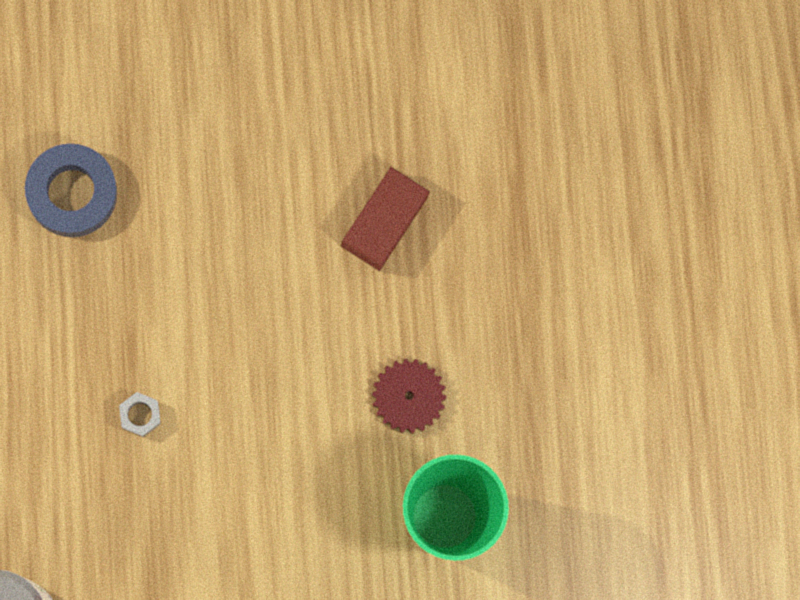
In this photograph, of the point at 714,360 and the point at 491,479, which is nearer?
the point at 491,479

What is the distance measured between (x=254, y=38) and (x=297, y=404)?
256 mm

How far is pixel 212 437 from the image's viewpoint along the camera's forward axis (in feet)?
5.547

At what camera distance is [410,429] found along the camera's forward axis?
5.546 ft

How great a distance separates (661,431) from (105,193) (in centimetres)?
41.1

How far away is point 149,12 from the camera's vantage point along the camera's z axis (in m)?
1.732

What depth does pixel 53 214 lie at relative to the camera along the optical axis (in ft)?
5.537

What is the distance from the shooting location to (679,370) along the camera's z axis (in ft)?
5.634

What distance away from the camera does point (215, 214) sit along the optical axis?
1714mm

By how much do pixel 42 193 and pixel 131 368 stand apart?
0.132 meters

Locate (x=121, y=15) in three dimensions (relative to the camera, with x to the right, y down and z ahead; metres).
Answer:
(-0.192, -0.196, 1.731)

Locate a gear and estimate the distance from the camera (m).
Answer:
[415, 385], 1.695 m

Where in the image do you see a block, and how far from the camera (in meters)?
(385,218), 1.694 meters

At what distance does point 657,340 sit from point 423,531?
208 mm

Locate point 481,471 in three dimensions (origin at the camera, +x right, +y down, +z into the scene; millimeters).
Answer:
(52, 110, 1615)

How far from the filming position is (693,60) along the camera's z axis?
5.745 feet

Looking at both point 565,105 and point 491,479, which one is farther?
point 565,105

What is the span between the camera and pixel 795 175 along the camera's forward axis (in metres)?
1.743
